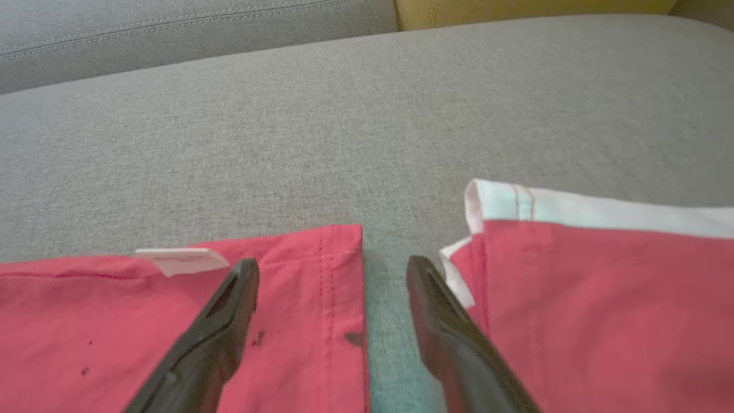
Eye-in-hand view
**Question:** In three-dimensional space, how far apart are the red hem @ x=295, y=356 and the point at x=723, y=345 in cm?
**Answer:** 12.9 cm.

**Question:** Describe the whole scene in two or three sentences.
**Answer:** Two pieces of red cloth lie on a grey upholstered surface, one on the left with a small white tag and one on the right with a white edge. Two dark, blurry gripper fingers reach in from the bottom of the photo. A bit of yellow upholstery shows at the top.

**Question:** Which has more distance from the camera: the red hem @ x=295, y=356 or the point at x=246, y=108?
**Answer:** The point at x=246, y=108.

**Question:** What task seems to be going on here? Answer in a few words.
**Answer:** Handling or folding fabric items

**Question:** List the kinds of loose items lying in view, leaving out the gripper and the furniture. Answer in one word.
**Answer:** Cloths

